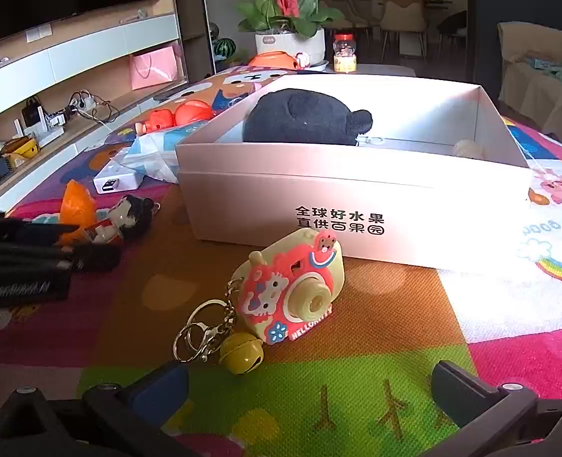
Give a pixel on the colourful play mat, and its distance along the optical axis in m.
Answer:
(404, 417), 0.127 m

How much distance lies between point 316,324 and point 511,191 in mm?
117

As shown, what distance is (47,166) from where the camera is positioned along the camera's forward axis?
1549 mm

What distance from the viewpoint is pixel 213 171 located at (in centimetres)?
21.4

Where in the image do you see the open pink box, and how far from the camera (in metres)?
(354,202), 0.191 metres

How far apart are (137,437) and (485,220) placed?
176 mm

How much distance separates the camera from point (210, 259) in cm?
22.9

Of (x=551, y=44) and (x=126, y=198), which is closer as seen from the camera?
(x=126, y=198)

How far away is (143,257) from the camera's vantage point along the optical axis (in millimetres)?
241

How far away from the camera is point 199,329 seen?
18.0cm

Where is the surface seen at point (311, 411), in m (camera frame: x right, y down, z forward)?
(0.012, 0.073, 0.136)

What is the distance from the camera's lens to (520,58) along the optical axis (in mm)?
1408

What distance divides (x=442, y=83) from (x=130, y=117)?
2.122 meters

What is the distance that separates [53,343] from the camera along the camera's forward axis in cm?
18.3

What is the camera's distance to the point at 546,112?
101.2 cm

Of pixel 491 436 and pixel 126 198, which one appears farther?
pixel 126 198

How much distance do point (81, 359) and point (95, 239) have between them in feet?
0.289

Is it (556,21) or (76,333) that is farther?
(556,21)

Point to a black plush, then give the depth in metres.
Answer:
(304,119), 0.259 metres

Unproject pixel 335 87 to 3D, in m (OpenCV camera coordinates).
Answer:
(0.050, -0.137, 0.340)
